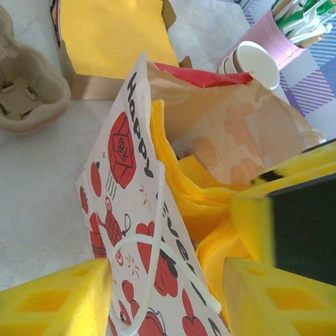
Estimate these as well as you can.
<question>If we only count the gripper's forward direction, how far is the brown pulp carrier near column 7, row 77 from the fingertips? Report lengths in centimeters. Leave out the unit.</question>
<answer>30.0</answer>
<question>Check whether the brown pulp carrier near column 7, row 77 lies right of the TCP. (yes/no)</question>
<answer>no</answer>
